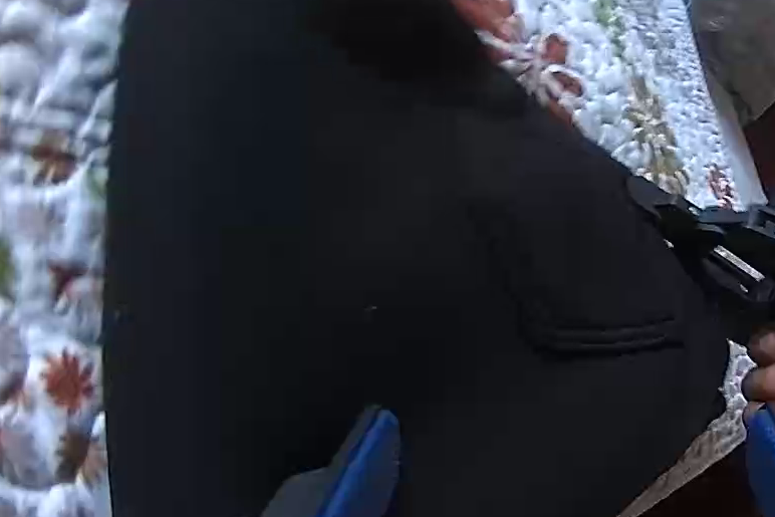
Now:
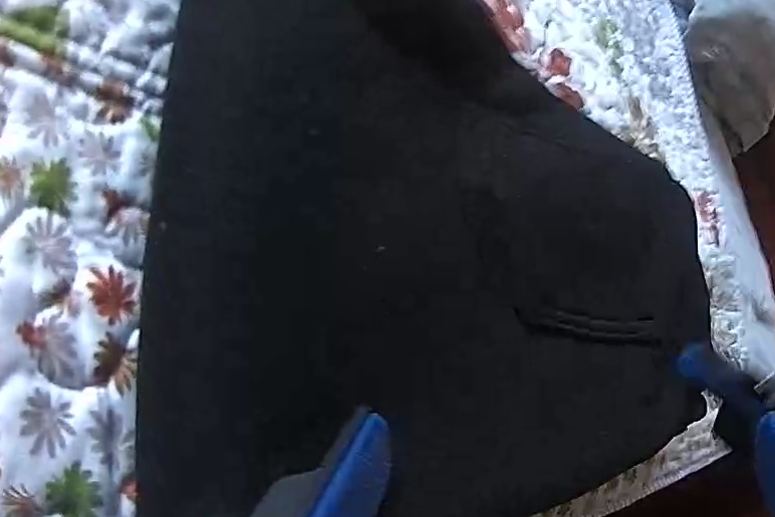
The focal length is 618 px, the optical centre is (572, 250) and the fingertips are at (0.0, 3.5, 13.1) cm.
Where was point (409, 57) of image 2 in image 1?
[380, 67]
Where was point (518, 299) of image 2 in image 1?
[527, 316]
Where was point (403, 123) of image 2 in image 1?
[381, 137]
